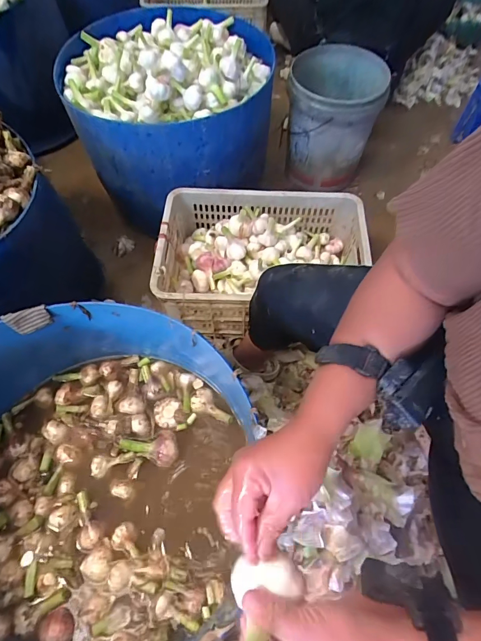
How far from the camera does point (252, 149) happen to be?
111.8 centimetres

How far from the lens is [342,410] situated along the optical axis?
323 millimetres

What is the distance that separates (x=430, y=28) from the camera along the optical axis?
146.8 centimetres

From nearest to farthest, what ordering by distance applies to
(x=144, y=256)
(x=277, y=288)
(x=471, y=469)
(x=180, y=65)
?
1. (x=471, y=469)
2. (x=277, y=288)
3. (x=180, y=65)
4. (x=144, y=256)

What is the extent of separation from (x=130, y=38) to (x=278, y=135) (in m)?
0.55

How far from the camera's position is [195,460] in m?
0.77

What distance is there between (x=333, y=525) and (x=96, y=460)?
1.617ft

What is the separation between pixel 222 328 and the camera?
1064 millimetres

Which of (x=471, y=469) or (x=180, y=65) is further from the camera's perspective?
(x=180, y=65)

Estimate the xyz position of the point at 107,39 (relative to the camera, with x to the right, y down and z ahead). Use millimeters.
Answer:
(-406, -862, 1149)

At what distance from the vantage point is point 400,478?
677mm

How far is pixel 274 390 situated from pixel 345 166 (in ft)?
2.71

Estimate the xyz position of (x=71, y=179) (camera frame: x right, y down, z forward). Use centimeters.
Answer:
(-69.3, -57.8, 153.6)

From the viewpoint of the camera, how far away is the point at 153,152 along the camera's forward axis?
1.01m

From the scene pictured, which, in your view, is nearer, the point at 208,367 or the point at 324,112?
the point at 208,367

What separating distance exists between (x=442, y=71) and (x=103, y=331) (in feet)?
5.94

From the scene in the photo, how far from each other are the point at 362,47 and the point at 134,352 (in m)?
1.20

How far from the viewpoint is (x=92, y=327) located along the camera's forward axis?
2.498 ft

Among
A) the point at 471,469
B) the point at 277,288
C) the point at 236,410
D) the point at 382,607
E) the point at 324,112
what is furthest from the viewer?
the point at 324,112

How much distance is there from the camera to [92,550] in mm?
688

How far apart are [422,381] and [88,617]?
2.252ft

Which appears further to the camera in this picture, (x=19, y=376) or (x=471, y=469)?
(x=19, y=376)

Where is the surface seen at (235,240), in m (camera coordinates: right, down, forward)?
(-0.013, -0.223, 1.044)
